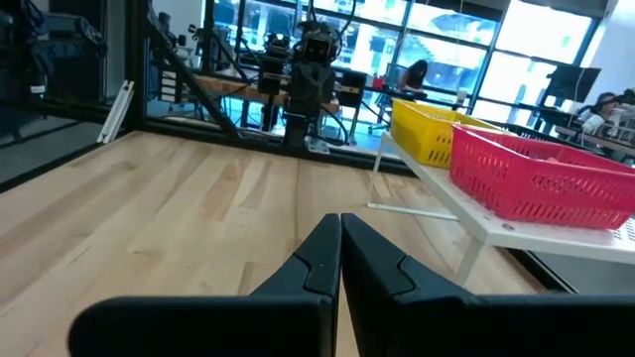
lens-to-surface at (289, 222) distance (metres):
0.474
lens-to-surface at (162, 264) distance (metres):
0.341
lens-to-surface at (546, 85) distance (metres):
3.374
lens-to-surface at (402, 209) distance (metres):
0.592
